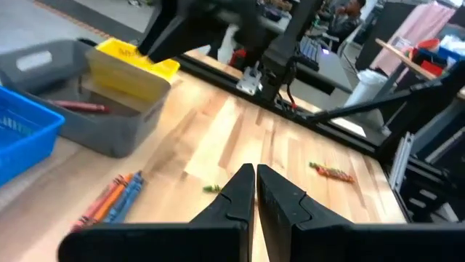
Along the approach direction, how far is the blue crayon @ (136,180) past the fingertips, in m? Along the gripper's pointing direction, the blue crayon @ (136,180) lies ahead of the fingertips by 0.179 m.
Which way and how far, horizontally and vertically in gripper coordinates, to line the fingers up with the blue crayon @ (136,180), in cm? In the tool frame, pointing the fingers straight at the blue crayon @ (136,180) calls for a shift of 14.4 cm to the left and 11.3 cm down.
